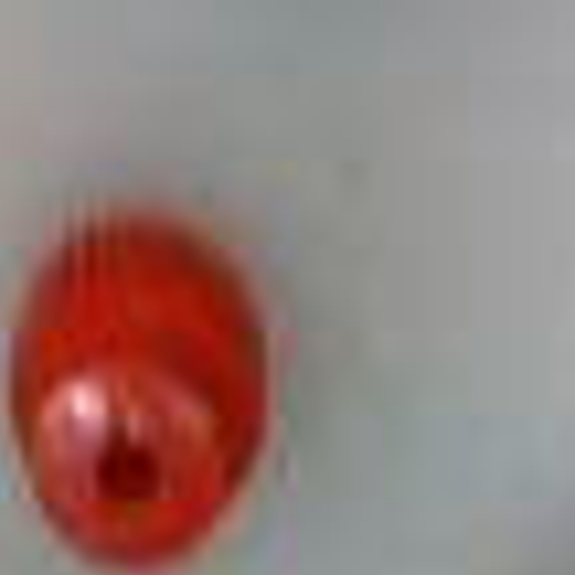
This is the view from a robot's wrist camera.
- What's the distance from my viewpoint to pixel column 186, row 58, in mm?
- Maybe 281 mm.
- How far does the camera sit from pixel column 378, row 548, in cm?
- That's 33.7 cm.
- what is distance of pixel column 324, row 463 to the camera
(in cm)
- Its depth is about 33.4 cm.
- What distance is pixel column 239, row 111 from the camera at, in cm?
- Looks like 28.9 cm.
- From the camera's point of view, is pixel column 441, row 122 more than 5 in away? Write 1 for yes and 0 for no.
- 1
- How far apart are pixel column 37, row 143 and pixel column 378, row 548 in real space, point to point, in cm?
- Close to 21.8 cm.
